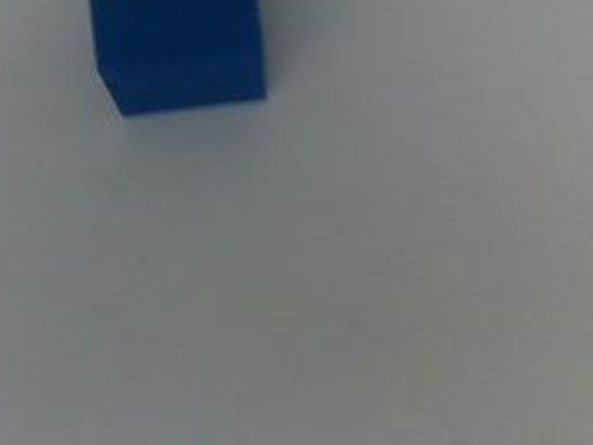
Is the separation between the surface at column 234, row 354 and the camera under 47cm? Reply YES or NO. YES.
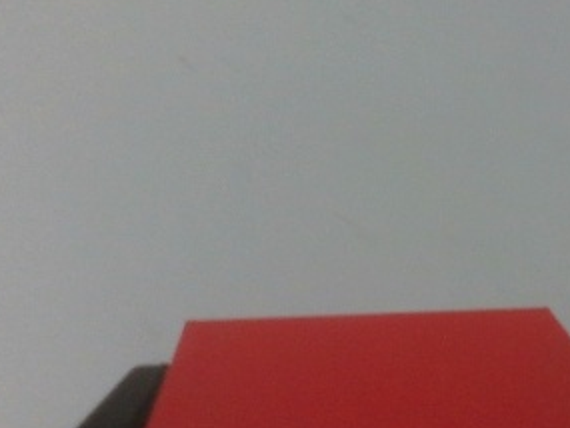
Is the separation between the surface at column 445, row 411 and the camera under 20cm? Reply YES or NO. YES.
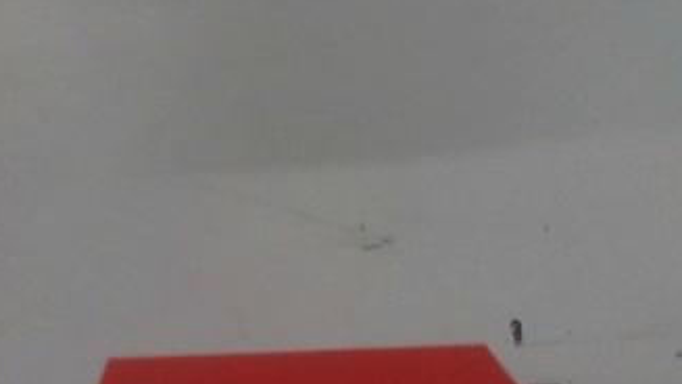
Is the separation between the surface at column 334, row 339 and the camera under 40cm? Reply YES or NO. YES.
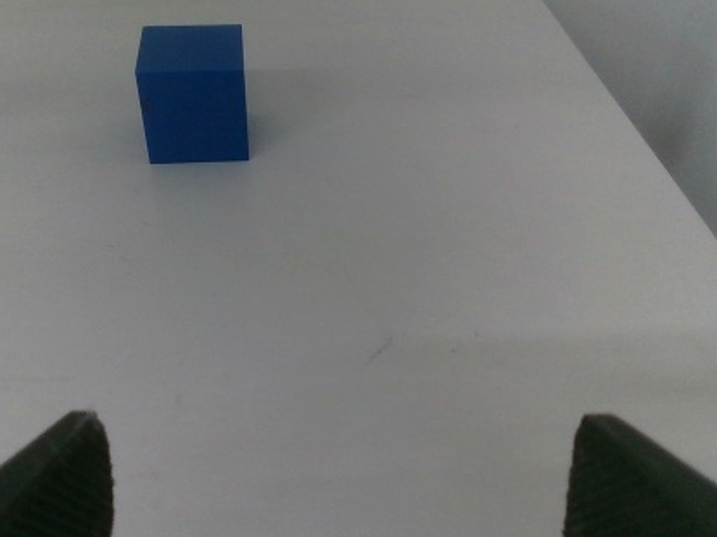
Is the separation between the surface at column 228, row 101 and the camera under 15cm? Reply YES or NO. NO.
